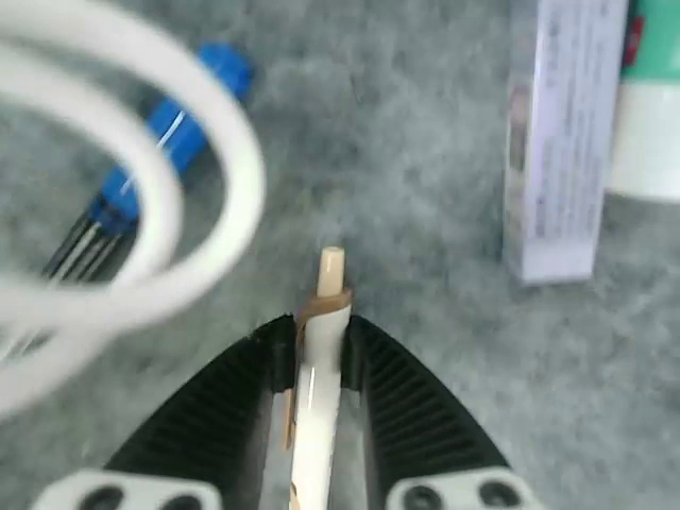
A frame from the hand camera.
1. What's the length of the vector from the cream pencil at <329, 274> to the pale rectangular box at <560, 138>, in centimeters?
My estimate is 6.0 centimeters.
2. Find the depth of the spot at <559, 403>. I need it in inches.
It's 5.4 inches away.
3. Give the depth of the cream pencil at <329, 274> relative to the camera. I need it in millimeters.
Depth: 119 millimeters.
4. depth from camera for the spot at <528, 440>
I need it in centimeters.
Roughly 14.3 centimeters.
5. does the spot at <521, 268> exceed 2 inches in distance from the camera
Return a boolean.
true
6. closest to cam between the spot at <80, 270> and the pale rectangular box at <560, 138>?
It's the pale rectangular box at <560, 138>.
